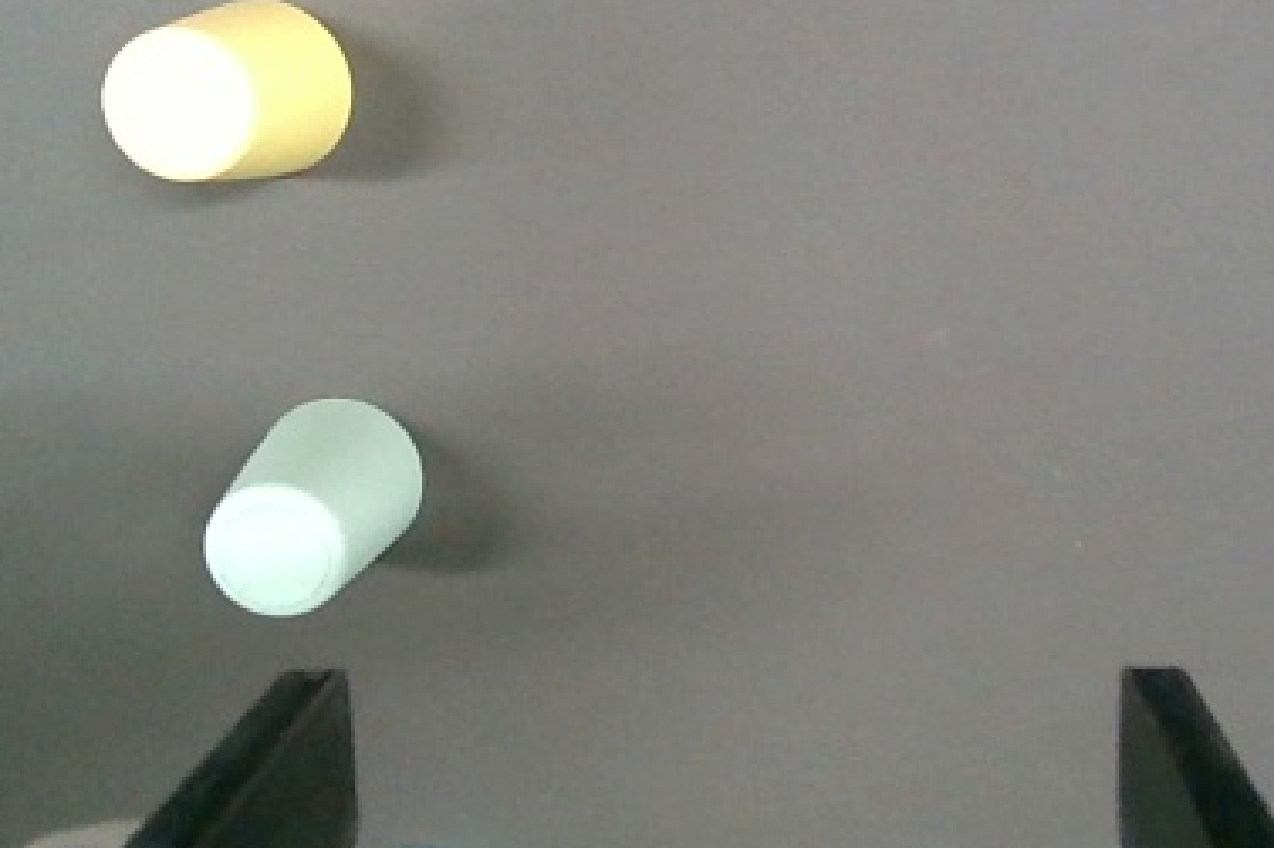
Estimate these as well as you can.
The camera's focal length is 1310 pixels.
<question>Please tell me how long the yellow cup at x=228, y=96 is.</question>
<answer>9.9 centimetres</answer>
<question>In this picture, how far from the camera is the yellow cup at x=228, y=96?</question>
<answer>47.7 centimetres</answer>
